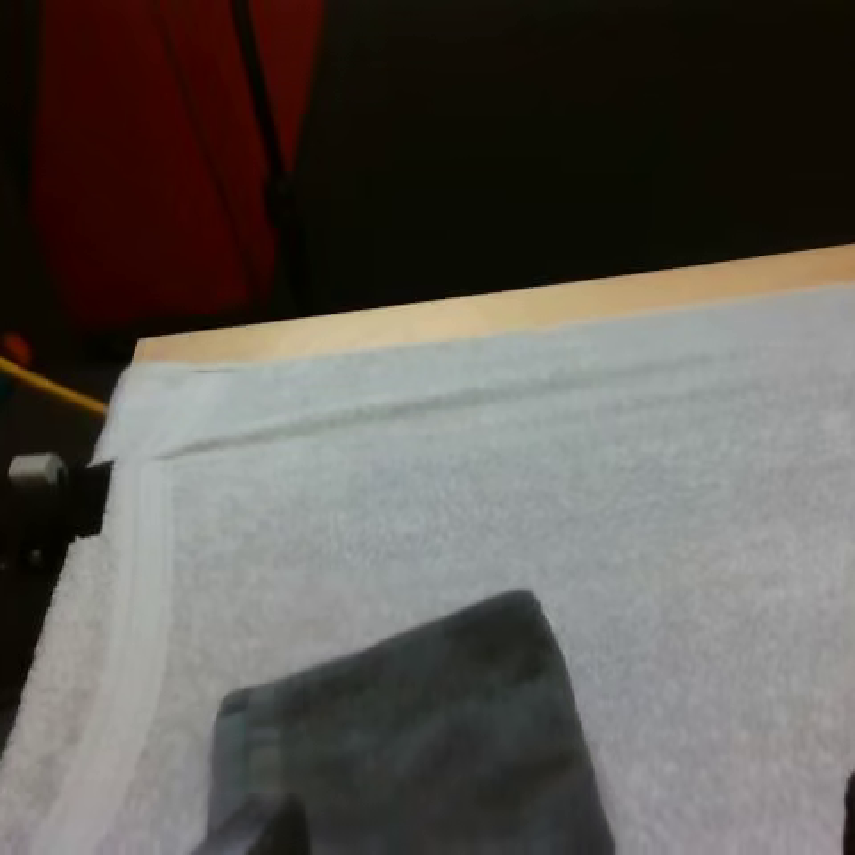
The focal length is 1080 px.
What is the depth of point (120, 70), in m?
1.138
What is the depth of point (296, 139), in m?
1.165
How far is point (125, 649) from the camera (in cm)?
50.2
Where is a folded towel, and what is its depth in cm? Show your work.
Location: (415, 741)
Edges: (216, 722), (579, 722)
Apparent size = 579 − 216 = 363 px
Physical size ≈ 14.9 cm
Distance = focal length × physical size / apparent size = 1080 × 14.9 / 363 = 44.3 cm
